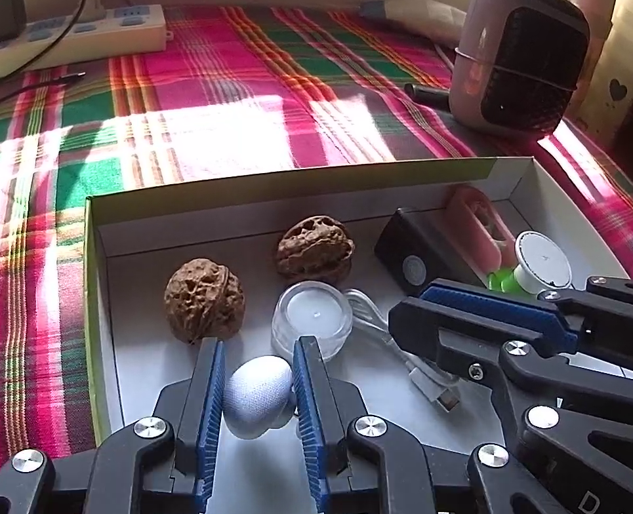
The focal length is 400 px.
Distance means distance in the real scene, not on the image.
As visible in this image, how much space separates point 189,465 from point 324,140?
8.22 inches

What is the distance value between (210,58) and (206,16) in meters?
0.128

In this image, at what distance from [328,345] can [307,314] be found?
13 millimetres

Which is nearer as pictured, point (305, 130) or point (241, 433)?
point (241, 433)

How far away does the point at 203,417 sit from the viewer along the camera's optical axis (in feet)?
0.269

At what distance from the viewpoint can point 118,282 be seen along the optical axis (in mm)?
146

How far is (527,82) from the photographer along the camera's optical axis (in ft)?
0.854

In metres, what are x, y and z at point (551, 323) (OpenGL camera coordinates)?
(0.073, -0.020, -0.109)

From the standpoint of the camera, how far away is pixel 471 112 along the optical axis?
282 millimetres

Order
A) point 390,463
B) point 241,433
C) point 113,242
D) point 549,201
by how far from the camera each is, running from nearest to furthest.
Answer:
point 390,463
point 241,433
point 113,242
point 549,201

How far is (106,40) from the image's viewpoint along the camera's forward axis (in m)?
0.267

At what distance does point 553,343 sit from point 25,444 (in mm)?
174

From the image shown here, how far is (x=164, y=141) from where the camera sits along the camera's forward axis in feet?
0.695

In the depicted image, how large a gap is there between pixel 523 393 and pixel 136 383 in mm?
118

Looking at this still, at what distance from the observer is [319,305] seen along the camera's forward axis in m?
0.140

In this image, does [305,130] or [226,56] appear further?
[226,56]

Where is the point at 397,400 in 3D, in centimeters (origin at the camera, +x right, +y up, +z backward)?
(3.1, -5.3, -14.3)

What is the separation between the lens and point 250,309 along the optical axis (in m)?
0.154

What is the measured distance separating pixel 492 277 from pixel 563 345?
0.083 m

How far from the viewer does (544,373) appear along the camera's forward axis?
3.30 inches

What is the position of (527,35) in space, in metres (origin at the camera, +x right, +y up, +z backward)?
(0.159, 0.155, -0.232)

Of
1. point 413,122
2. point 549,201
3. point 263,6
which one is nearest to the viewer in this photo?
point 549,201

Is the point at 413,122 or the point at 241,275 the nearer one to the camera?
the point at 241,275
